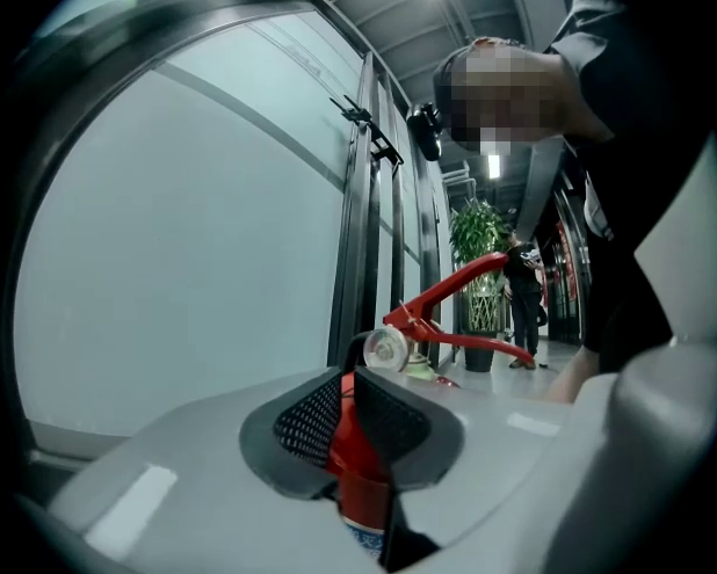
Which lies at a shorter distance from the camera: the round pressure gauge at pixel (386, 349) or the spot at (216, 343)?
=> Pretty sure it's the round pressure gauge at pixel (386, 349).
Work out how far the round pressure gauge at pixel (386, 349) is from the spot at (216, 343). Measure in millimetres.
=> About 246 mm.
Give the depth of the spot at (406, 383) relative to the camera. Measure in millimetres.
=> I'd say 82 mm.
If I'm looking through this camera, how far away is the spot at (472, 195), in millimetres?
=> The depth is 2560 mm.
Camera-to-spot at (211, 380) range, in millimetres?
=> About 193 mm from the camera.
